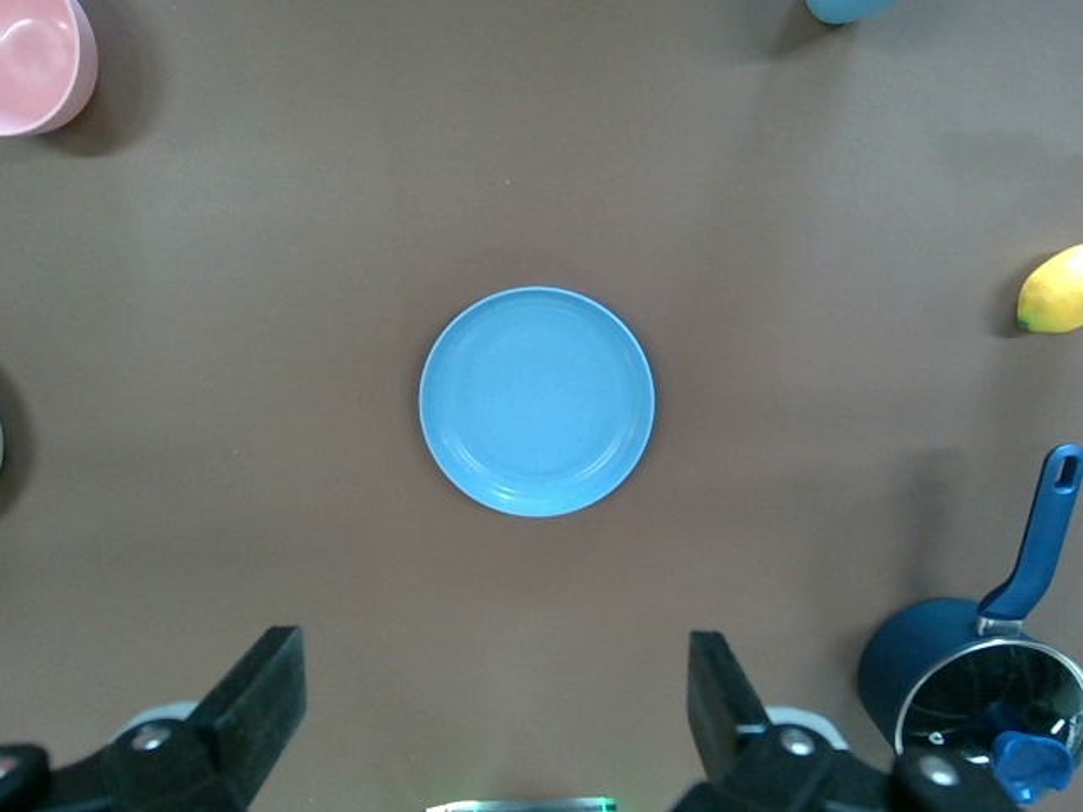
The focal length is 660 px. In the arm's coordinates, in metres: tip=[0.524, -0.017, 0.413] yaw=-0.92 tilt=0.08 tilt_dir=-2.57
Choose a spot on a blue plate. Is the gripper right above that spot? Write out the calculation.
Blue plate: at (535, 379)
Spot straight below the gripper: (531, 386)
Gap right in the image ~ 0.004 m
Gap up in the image ~ 0.006 m
Image right, in the arm's axes = (cos(yaw), sin(yaw)) = (cos(-0.92), sin(-0.92)) = (0.606, -0.796)
Image up, in the arm's axes = (-sin(yaw), cos(yaw)) = (0.796, 0.606)
Move = gap right * image right + gap up * image up = 0.004 * (0.606, -0.796) + 0.006 * (0.796, 0.606) = (0.007, 0.000) m
New position = tip + move = (0.524, -0.017) + (0.007, 0.000) = (0.531, -0.017) m
Length of the move = sqrt(0.007**2 + 0.000**2) = 0.007 m
Lined up (within 0.02 m)? 0.007 < 0.02, so yes
